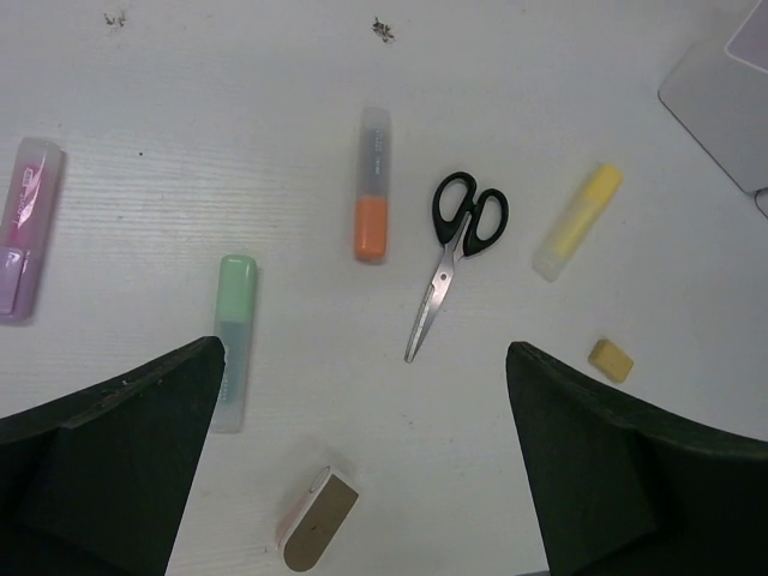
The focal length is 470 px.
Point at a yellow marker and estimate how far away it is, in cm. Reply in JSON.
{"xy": [564, 239], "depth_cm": 39.2}
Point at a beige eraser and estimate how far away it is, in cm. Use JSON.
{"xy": [609, 359], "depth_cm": 39.0}
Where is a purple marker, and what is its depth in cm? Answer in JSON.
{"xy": [30, 203], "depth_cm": 29.1}
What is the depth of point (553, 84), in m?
0.42
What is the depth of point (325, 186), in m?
0.35
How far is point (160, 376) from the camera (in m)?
0.11
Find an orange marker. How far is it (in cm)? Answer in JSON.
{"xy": [372, 209], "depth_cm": 34.6}
